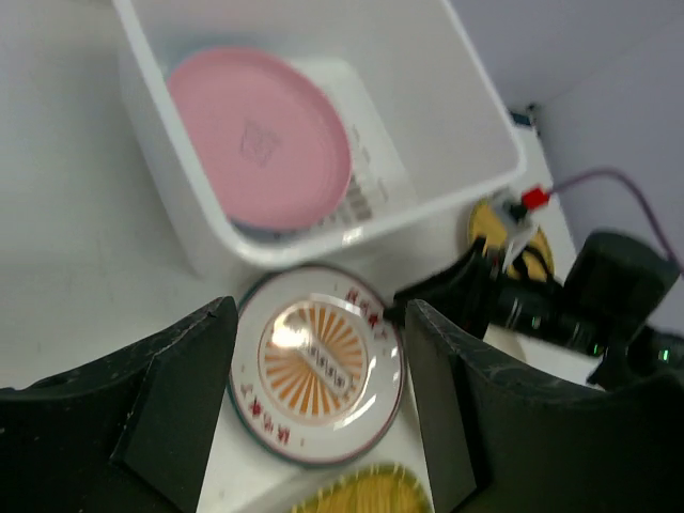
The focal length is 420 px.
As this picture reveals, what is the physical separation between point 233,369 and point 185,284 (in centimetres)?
9.1

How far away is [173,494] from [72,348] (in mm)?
296

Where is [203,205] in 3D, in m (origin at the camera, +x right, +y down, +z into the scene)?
(-0.079, -0.033, 0.253)

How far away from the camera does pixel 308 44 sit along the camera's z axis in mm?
498

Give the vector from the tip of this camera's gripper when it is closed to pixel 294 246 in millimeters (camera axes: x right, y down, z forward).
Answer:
(-20, -26, 121)

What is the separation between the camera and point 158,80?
25.8 centimetres

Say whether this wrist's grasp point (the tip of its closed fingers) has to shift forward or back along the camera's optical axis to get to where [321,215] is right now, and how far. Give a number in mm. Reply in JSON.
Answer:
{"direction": "forward", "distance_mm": 267}

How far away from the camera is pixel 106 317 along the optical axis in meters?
0.353

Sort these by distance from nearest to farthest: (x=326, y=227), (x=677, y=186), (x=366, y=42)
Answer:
1. (x=326, y=227)
2. (x=366, y=42)
3. (x=677, y=186)

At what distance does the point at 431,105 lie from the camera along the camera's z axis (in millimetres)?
496

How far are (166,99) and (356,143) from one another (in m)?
0.296

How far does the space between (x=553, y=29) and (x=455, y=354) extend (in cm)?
72.2

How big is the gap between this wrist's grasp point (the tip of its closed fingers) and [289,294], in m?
0.289

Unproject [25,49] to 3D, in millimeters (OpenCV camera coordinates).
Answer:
(-286, -195, 385)

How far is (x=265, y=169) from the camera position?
16.56 inches

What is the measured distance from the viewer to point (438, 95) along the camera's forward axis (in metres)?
0.484

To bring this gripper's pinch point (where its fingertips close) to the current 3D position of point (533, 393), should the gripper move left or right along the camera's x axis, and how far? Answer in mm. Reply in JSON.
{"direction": "right", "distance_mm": 37}

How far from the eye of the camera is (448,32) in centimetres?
45.1

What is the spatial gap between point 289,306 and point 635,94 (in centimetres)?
69.5

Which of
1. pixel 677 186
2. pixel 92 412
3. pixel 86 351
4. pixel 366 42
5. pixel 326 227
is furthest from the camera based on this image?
pixel 677 186

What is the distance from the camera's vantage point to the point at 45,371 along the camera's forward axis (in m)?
0.322

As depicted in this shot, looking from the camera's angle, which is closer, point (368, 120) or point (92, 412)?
point (92, 412)

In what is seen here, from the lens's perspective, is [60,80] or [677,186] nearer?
[60,80]

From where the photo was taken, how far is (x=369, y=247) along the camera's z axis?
511 millimetres

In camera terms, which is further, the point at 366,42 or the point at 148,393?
the point at 366,42

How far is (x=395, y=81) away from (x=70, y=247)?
404mm

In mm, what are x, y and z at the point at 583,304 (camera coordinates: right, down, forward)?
(219, 38, 366)
